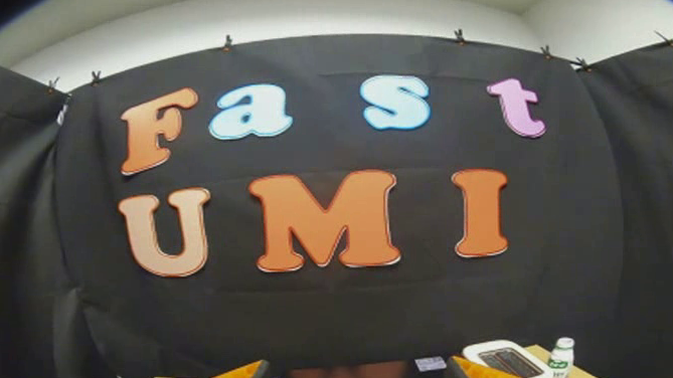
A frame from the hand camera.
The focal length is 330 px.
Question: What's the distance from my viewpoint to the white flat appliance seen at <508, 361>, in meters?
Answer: 0.567 m

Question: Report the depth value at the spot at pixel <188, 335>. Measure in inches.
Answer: 33.3 in

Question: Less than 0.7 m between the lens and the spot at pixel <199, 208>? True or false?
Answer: false

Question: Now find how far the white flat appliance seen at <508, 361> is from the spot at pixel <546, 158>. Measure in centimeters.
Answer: 72.7 cm

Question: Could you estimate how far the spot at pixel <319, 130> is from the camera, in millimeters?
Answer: 922 mm

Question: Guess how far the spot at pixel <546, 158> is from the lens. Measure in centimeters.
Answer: 91.1 cm

